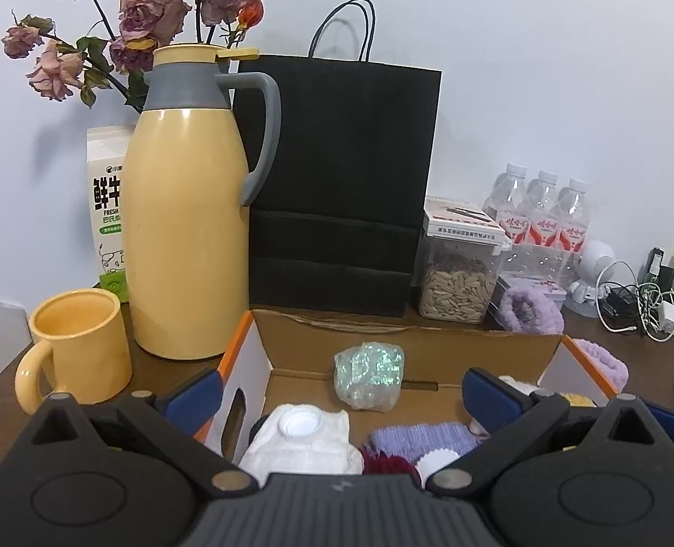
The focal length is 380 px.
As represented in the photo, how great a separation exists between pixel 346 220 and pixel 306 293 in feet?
0.374

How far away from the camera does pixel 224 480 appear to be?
5.9cm

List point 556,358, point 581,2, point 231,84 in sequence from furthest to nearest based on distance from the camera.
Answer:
point 581,2 → point 556,358 → point 231,84

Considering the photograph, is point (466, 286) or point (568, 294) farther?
point (568, 294)

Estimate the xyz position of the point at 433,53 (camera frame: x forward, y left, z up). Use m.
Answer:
(0.495, -0.146, 0.339)

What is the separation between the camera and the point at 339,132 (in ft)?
1.466

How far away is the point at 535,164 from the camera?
555mm

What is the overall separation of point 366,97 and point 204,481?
452 millimetres

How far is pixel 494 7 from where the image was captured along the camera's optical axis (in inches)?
17.98

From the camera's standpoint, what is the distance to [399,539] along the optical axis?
0.146 ft

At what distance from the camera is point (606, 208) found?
57.8 centimetres

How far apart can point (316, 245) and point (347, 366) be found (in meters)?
0.216

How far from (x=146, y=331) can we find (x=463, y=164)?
51.0 centimetres

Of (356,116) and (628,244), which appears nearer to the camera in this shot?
(356,116)

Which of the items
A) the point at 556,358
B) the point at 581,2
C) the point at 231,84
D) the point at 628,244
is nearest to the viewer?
the point at 231,84

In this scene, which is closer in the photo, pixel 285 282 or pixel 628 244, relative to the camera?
pixel 285 282

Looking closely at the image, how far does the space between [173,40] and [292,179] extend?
247mm

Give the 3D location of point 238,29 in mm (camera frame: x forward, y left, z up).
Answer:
(294, 94, 230)

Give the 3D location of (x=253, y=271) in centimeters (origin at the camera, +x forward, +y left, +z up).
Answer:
(50.9, 11.5, 0.2)

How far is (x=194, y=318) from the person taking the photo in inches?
14.17

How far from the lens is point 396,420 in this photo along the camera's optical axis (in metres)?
0.326

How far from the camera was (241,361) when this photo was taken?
0.293m

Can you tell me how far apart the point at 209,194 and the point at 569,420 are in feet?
1.066
